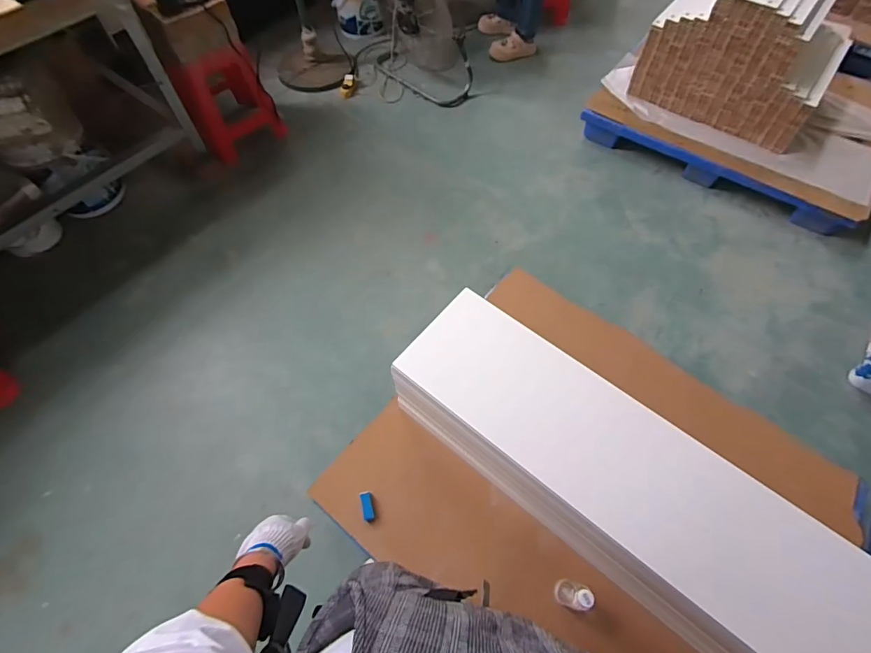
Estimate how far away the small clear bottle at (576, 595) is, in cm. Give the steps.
Opposite edges: (553, 588), (594, 603)
Physical size ≈ 10.2 cm
Apparent size = sqrt((594 - 553)^2 + (603 - 588)^2) = 44 px
Focal length ≈ 440 px
Depth = focal length * physical size / apparent size = 440 * 10.2 / 44 = 102.0 cm
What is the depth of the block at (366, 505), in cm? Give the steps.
Opposite edges: (365, 491), (370, 523)
Physical size ≈ 8.8 cm
Apparent size = sqrt((370 - 365)^2 + (523 - 491)^2) = 32 px
Depth = focal length * physical size / apparent size = 440 * 8.8 / 32 = 121.0 cm
